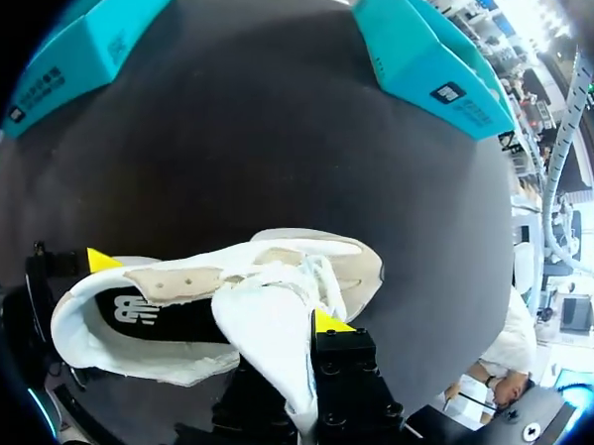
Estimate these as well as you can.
Q: Is the spot at pixel 421,235 farther from the camera than the dark insole at 151,314?
A: Yes.
Q: Please report the distance between the lens and the spot at pixel 202,346. (Unit: centimetres)
A: 13
Q: does the camera sit more than 51 cm from the spot at pixel 287,185
A: No.
Q: Can you estimate how far the dark insole at 151,314 is from the spot at pixel 202,346? (Unit: centimetres)
A: 5
